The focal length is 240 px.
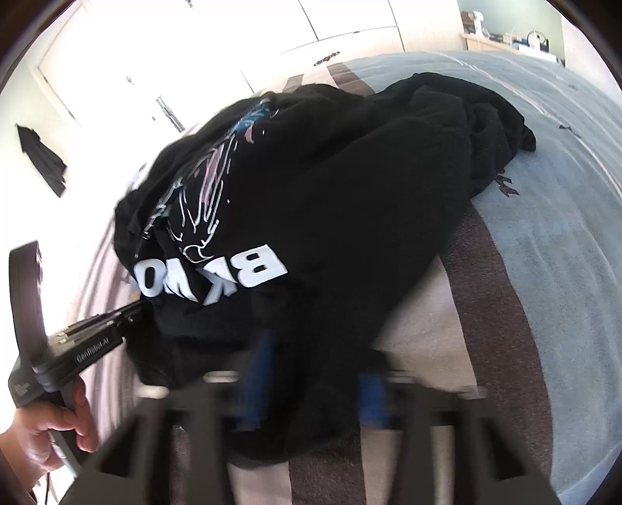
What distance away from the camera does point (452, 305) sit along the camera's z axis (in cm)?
10.6

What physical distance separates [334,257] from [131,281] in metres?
0.272

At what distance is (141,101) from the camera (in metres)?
1.114

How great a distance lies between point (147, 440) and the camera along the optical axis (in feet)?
0.139

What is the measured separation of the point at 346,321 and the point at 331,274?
0.078ft

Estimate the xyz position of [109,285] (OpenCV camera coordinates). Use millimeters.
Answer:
(-307, 25, 268)

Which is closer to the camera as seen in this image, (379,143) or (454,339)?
(454,339)

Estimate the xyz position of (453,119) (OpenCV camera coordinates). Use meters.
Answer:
(0.104, -0.109, 0.126)

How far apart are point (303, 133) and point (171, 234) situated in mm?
112

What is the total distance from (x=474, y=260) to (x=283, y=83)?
556 millimetres

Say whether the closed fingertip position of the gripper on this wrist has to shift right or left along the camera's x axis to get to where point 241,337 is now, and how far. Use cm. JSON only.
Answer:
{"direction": "left", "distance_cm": 4.0}

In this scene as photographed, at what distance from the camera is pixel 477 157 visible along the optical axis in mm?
123

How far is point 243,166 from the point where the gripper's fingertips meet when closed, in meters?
0.110

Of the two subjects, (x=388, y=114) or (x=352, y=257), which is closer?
(x=352, y=257)

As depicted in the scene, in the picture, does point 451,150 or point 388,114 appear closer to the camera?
point 451,150

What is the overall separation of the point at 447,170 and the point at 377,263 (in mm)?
73

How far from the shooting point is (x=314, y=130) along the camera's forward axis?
144 millimetres

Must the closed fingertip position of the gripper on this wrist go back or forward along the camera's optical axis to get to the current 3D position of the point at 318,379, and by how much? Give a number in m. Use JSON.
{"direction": "back", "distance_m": 0.024}

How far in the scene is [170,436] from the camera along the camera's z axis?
0.172ft

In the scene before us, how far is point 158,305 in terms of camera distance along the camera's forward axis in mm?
151

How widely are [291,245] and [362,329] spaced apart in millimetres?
55

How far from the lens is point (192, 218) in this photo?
137 mm

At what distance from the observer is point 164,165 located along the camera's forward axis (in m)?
0.208

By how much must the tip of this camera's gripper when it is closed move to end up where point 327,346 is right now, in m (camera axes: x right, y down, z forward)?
(0.007, 0.001, -0.018)

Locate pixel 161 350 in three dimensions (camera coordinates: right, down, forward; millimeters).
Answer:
(-114, 62, 149)
